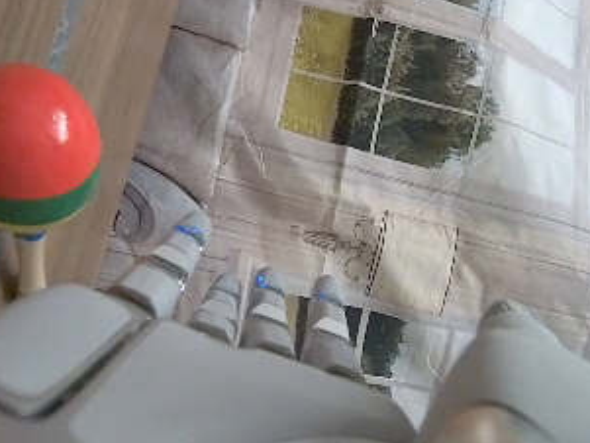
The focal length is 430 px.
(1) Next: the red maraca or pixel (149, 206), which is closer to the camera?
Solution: The red maraca
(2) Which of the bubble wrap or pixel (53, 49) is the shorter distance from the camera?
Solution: I can't find the bubble wrap in this picture.
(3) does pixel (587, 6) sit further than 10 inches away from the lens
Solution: Yes
